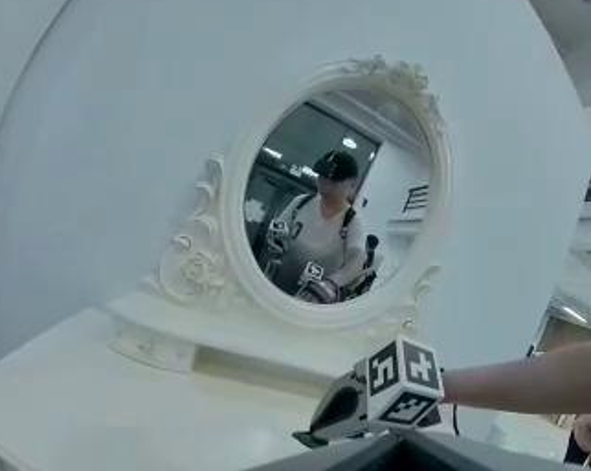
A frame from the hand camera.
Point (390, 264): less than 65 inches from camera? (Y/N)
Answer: Y
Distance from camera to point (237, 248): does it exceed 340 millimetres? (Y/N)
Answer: Y
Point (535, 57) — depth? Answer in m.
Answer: 0.716 metres
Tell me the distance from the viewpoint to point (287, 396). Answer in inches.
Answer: 21.8 inches
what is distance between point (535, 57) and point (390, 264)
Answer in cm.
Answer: 96.1 centimetres
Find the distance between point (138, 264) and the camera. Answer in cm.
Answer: 63.9 centimetres
